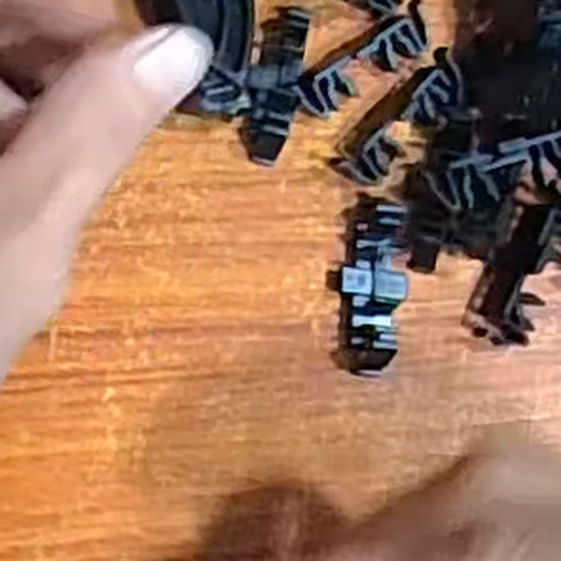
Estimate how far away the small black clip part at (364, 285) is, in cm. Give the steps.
Opposite edges: (369, 195), (369, 376)
True size ≈ 3.7 cm
Size in pixels = 376 - 195 = 181 px
Focal length ≈ 1140 px
Distance = focal length · true size / size in pixels = 1140 · 3.7 / 181 = 23.3 cm
